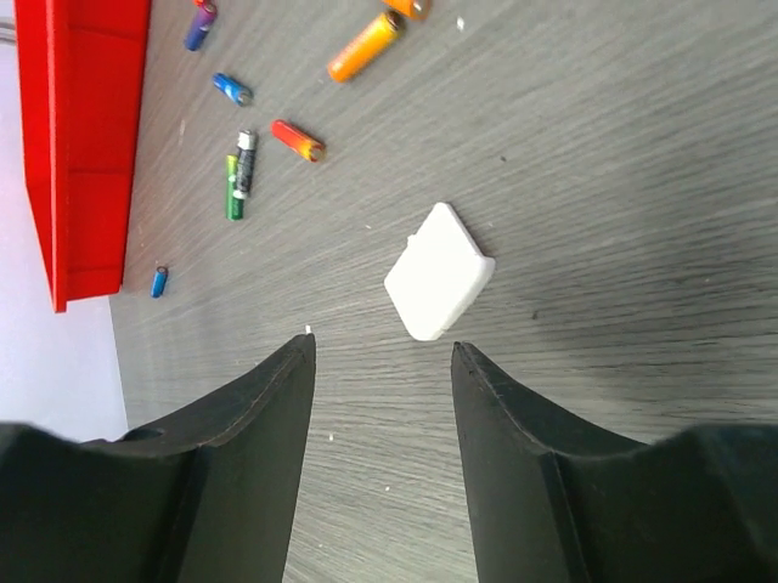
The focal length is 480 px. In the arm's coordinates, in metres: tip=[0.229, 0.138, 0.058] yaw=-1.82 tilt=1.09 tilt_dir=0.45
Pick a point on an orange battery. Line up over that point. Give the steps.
Orange battery: pixel (300, 142)
Where the gripper would land: (477, 330)
Offset right in the image ≈ -0.108 m
Offset up in the image ≈ 0.080 m
Image right, in the arm's axes = (cos(yaw), sin(yaw)) = (cos(-1.82), sin(-1.82)) = (-0.247, -0.969)
Image up, in the arm's axes = (-sin(yaw), cos(yaw)) = (0.969, -0.247)
Move = offset right × image right + offset up × image up = -0.108 × (-0.247, -0.969) + 0.080 × (0.969, -0.247) = (0.104, 0.085) m
New position = tip + move = (0.229, 0.138) + (0.104, 0.085) = (0.333, 0.223) m
Length of the move = √(0.104² + 0.085²) = 0.134 m
Already lined up (within 0.02 m)? 0.134 ≥ 0.02, so no
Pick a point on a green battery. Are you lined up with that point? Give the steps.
Green battery: pixel (234, 207)
Where the gripper would land: (477, 330)
Offset right in the image ≈ -0.202 m
Offset up in the image ≈ 0.051 m
Image right, in the arm's axes = (cos(yaw), sin(yaw)) = (cos(-1.82), sin(-1.82)) = (-0.247, -0.969)
Image up, in the arm's axes = (-sin(yaw), cos(yaw)) = (0.969, -0.247)
Move = offset right × image right + offset up × image up = -0.202 × (-0.247, -0.969) + 0.051 × (0.969, -0.247) = (0.099, 0.183) m
New position = tip + move = (0.229, 0.138) + (0.099, 0.183) = (0.328, 0.321) m
Length of the move = √(0.099² + 0.183²) = 0.208 m
Lined up (within 0.02 m)? 0.208 ≥ 0.02, so no
